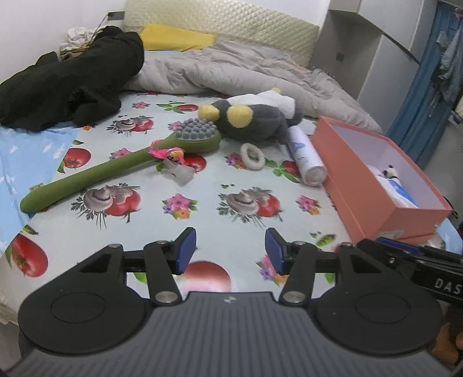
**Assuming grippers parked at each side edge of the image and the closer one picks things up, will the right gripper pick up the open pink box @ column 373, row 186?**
Yes.

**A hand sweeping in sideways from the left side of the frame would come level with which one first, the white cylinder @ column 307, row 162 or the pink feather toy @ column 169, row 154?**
The pink feather toy.

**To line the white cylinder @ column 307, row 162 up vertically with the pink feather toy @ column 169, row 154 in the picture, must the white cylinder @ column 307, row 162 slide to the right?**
No.

